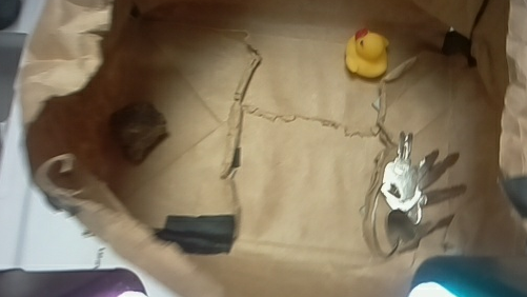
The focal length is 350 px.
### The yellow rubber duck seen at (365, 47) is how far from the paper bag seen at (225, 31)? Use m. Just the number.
0.104

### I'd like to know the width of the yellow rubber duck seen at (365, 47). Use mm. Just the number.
29

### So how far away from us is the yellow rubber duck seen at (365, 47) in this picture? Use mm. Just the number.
235

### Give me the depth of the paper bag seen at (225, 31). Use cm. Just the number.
26.0

